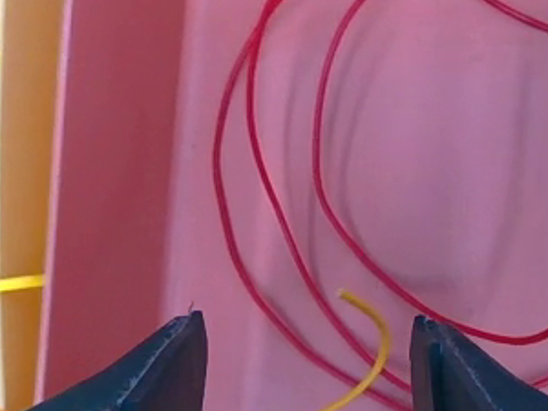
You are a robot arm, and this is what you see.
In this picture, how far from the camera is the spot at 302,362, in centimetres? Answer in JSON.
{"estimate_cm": 19.9}
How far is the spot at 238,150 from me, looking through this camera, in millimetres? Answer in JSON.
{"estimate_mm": 211}
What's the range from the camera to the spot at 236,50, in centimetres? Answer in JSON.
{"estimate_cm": 21.4}
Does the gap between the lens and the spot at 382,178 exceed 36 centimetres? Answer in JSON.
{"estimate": false}
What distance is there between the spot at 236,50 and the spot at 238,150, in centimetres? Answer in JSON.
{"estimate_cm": 3.0}
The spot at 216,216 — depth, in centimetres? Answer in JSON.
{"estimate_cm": 21.1}
